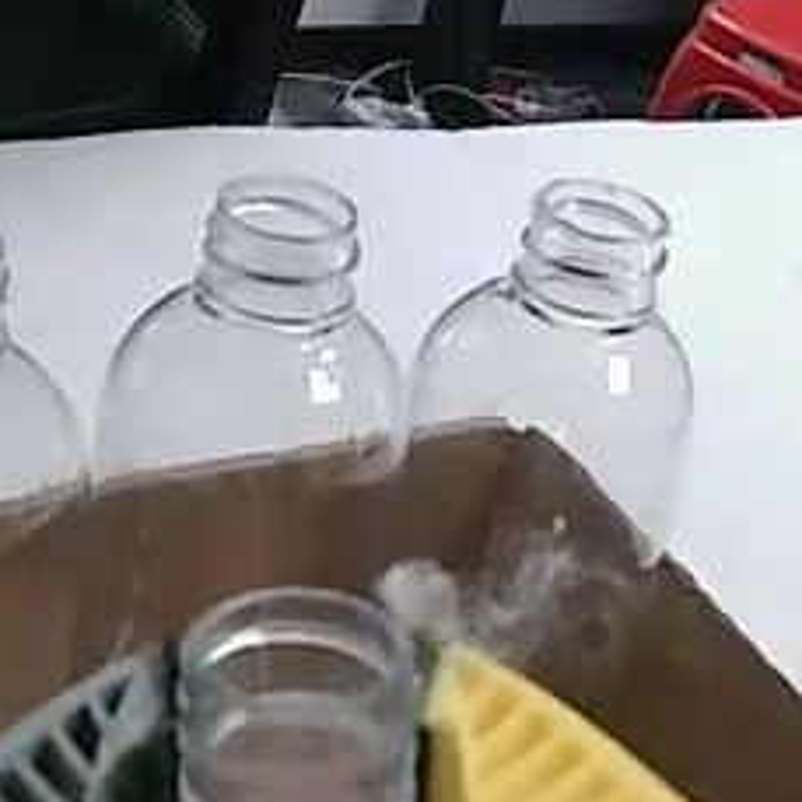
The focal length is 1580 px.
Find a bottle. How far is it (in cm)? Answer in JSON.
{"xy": [253, 376], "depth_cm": 21.1}
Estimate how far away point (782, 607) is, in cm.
34.3
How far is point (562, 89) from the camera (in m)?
2.334
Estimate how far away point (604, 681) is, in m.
0.280
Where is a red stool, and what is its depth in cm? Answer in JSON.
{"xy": [786, 47], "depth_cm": 163.9}
